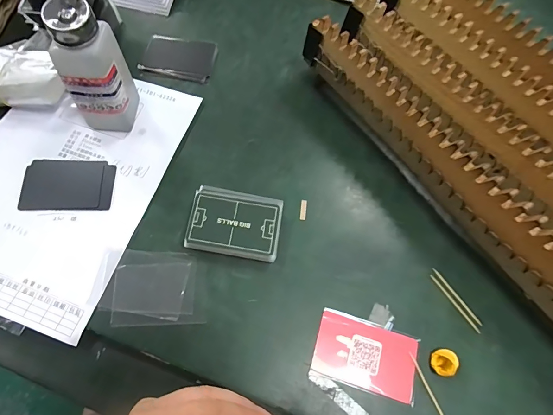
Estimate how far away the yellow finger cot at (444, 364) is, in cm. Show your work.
Edge pixels: (429, 362), (459, 362)
True span: about 2.6 cm
Span in the image = 459 - 429 = 30 px
Focal length: about 330 px
Distance = focal length * true span / span in the image = 330 * 2.6 / 30 = 28.6 cm
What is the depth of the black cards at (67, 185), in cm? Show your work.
Edge pixels: (21, 184), (113, 184)
True span: about 9.9 cm
Span in the image = 113 - 21 = 92 px
Distance = focal length * true span / span in the image = 330 * 9.9 / 92 = 35.5 cm
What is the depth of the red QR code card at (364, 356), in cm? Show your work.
Edge pixels: (316, 338), (415, 372)
True span: about 9.2 cm
Span in the image = sqrt((415 - 316)^2 + (372 - 338)^2) = 105 px
Distance = focal length * true span / span in the image = 330 * 9.2 / 105 = 28.9 cm
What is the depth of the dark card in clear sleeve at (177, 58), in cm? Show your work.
Edge pixels: (144, 50), (214, 64)
True span: about 9.0 cm
Span in the image = sqrt((214 - 144)^2 + (64 - 50)^2) = 71 px
Distance = focal length * true span / span in the image = 330 * 9.0 / 71 = 41.8 cm
